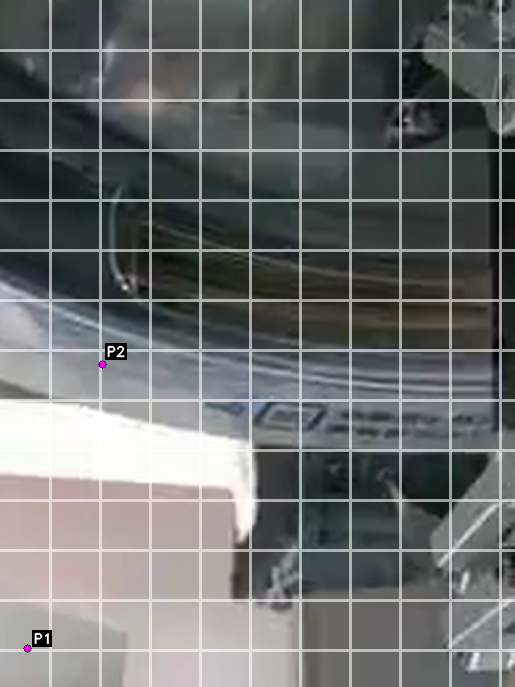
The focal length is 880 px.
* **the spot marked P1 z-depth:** 5 ft.
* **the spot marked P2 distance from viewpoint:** 1 ft.
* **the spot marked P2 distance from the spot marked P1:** 4 ft.
